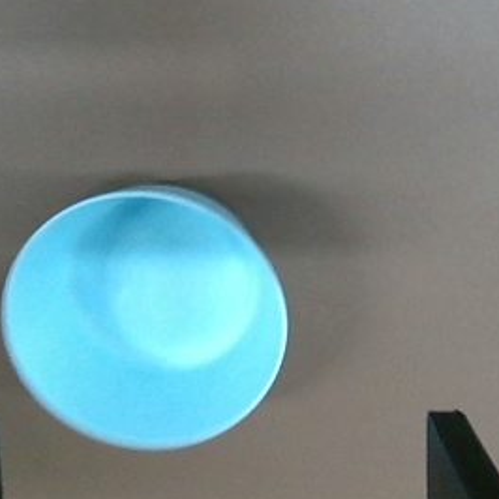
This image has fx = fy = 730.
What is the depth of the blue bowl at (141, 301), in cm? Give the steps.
Actual span ≈ 11.8 cm
Opposite edges: (85, 201), (204, 439)
Span in the image = √((204 − 85)² + (439 − 201)²) = 266 px
Depth = focal length × actual span / span in the image = 730 × 11.8 / 266 = 32.4 cm
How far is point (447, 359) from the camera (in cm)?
35.9
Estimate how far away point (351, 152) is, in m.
0.33
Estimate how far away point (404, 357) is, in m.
0.36
